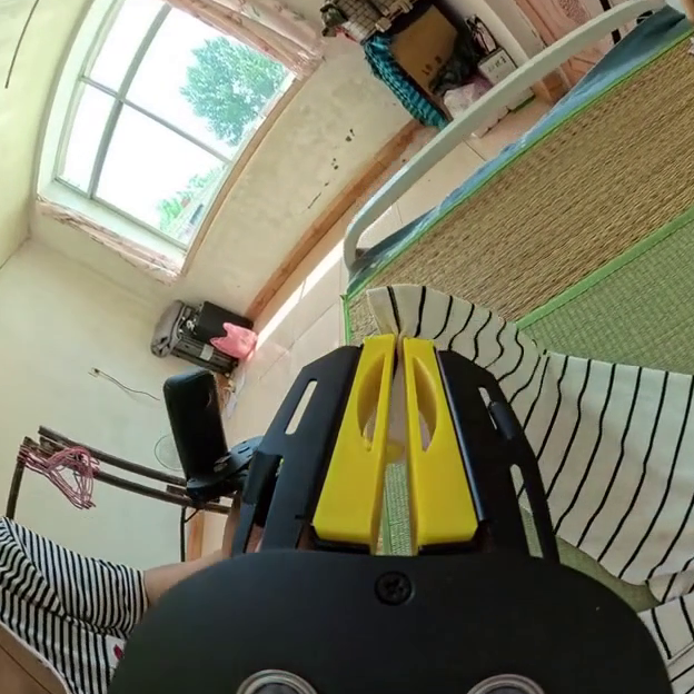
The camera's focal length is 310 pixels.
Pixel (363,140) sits 2.34 meters from the camera.
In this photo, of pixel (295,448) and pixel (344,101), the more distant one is pixel (344,101).
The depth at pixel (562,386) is 0.21 meters.
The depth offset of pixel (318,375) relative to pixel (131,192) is -2.47 meters.
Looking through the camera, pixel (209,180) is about 2.66 meters away.
